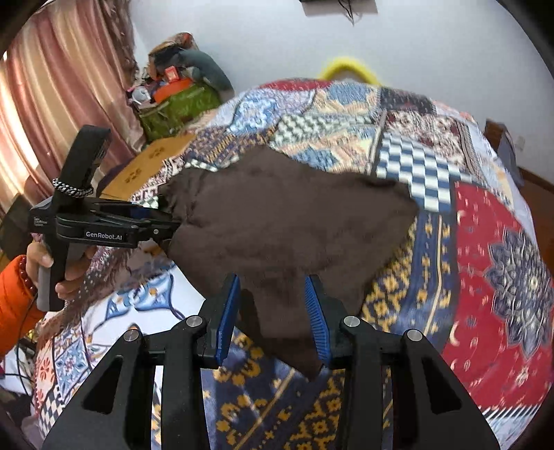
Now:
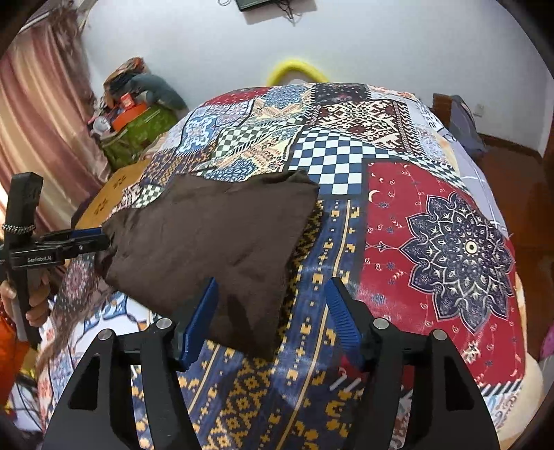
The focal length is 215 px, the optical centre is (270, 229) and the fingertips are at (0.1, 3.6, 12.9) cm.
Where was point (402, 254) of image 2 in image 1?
[486, 281]
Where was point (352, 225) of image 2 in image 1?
[444, 244]
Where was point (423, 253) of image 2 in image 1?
[500, 282]
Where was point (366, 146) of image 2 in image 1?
[450, 164]
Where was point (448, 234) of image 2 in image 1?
[518, 267]
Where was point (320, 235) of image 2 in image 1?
[416, 249]
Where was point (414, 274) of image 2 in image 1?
[495, 301]
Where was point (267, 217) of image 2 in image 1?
[371, 220]
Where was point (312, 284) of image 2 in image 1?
[416, 301]
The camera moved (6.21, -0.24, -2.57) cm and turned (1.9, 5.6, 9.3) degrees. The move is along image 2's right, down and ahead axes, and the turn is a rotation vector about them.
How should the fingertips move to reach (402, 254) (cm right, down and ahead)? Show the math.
Same point in image 1: (486, 281)
Lens distortion: too large to triangulate
Depth ≈ 13.6 cm
Right of the camera ≈ 9.8 cm
Down from the camera ≈ 1.9 cm
From the fingertips = (right, down, depth) − fingertips = (9.8, 1.9, 13.6) − (0.1, 3.6, 12.9) = (9.7, -1.7, 0.7) cm
Would the fingertips close on that exact spot? no
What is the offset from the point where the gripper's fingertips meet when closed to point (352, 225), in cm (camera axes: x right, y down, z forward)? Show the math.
Same point in image 1: (444, 244)
Lens distortion: too large to triangulate
Depth ≈ 17.4 cm
Right of the camera ≈ 7.0 cm
Down from the camera ≈ -0.3 cm
From the fingertips = (right, down, depth) − fingertips = (7.0, -0.3, 17.4) − (0.1, 3.6, 12.9) = (6.9, -3.9, 4.5) cm
Would the fingertips close on that exact spot? no
